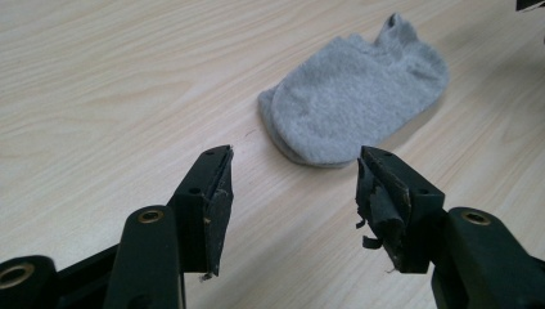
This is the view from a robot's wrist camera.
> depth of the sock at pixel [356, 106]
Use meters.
That's 0.191 m.
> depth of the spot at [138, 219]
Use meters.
Depth: 0.069 m.
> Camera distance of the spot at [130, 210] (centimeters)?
It's about 14.7 cm away.
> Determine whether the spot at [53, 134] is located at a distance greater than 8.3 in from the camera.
nope
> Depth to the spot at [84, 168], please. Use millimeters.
Estimated at 156 mm.
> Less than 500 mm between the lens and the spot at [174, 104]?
yep
